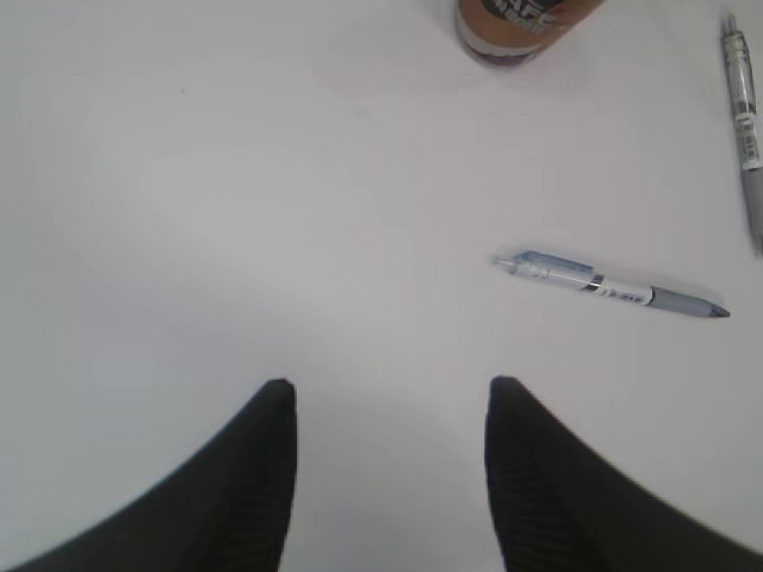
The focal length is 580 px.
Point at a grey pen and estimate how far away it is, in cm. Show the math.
Location: (610, 284)
Edges: (495, 256), (728, 311)
Apparent span = sqrt((728 - 495)**2 + (311 - 256)**2) = 239 px
Actual span ~ 14.0 cm
Distance from the camera = focal length * actual span / apparent span = 580 * 14.0 / 239 = 34.0 cm
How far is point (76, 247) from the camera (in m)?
0.269
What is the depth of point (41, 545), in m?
0.262
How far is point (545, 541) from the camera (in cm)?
8.4
